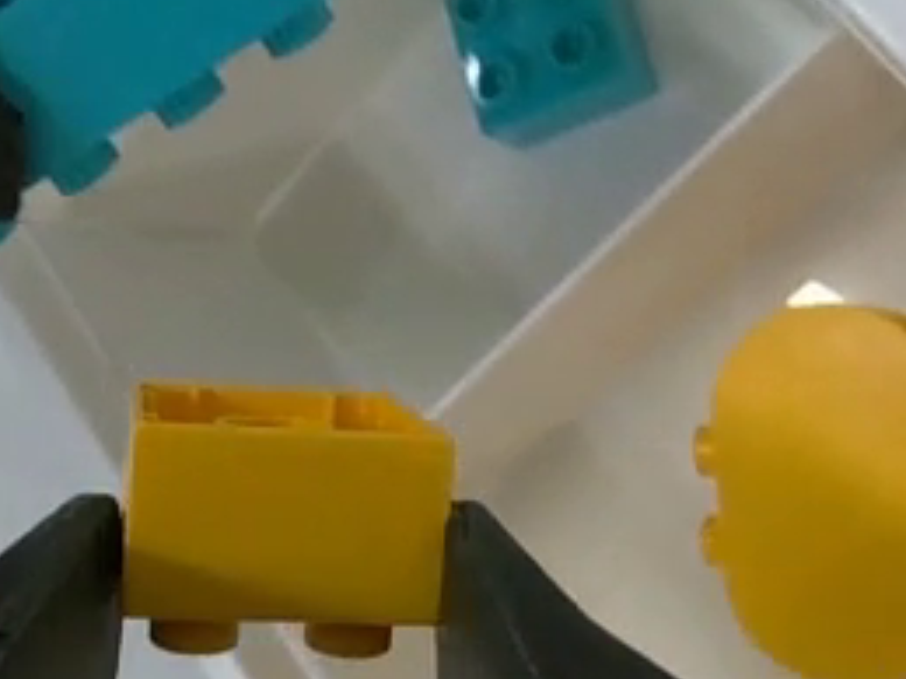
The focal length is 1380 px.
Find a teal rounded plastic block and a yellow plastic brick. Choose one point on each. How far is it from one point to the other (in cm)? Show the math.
Teal rounded plastic block: at (550, 40), depth ≈ 26.1 cm
Yellow plastic brick: at (278, 502), depth ≈ 13.3 cm
Difference across the image ≈ 8.8 cm
Depth difference = 26.1 − 13.3 = 12.8 cm
Distance = √(difference across the image² + depth difference²) = √(8.8² + 12.8²) = 15.5 cm
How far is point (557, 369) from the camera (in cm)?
24.8
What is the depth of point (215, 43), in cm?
16.1
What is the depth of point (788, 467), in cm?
22.7
